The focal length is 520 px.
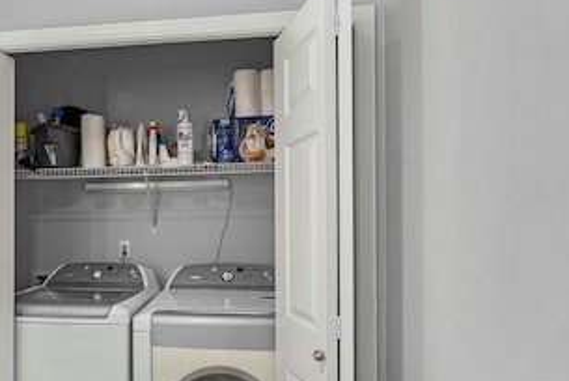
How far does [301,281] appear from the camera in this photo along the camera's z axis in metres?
1.75

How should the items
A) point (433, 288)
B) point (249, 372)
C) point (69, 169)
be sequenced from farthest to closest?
point (69, 169) > point (249, 372) > point (433, 288)

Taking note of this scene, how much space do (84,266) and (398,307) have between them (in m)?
1.67

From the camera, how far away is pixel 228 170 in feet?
8.12

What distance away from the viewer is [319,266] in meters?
1.58

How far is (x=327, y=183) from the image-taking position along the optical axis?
1.56 meters

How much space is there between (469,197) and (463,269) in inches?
6.7

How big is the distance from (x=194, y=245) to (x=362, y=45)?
4.43 feet

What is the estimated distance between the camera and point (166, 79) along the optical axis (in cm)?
290

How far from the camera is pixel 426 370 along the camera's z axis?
1557mm

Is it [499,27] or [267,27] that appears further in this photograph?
[267,27]

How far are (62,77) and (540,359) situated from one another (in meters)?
2.74

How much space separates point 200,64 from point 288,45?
112 cm

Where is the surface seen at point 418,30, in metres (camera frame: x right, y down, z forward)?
(0.36, -0.45, 1.69)

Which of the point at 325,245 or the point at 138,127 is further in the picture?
the point at 138,127

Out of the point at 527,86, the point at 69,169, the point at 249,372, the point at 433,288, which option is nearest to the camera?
the point at 527,86

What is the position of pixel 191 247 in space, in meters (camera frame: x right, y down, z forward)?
(-0.52, 0.31, 2.81)

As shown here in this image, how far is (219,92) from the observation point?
2.89 m

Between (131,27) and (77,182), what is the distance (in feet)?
3.69

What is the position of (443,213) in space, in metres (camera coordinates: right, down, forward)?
(0.39, 0.07, 1.45)

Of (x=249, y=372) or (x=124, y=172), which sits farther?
(x=124, y=172)

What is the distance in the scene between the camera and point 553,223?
3.13 ft

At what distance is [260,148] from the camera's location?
2365 mm
